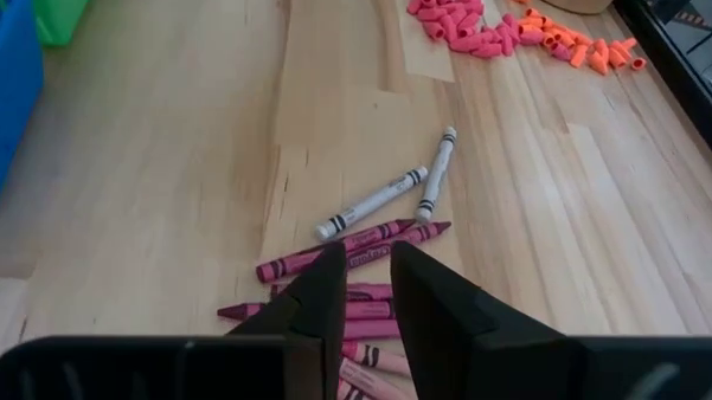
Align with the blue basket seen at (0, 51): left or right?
left
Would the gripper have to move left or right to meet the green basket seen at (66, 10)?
left
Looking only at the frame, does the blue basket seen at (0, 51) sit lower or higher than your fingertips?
higher
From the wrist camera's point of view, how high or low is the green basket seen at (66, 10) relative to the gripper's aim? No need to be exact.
8 cm up
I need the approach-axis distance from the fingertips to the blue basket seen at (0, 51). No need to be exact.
approximately 6 cm
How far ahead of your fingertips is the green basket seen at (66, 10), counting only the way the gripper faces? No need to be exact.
approximately 13 cm
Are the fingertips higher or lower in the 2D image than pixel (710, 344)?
higher
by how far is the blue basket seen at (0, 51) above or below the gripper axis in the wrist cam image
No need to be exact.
5 cm up
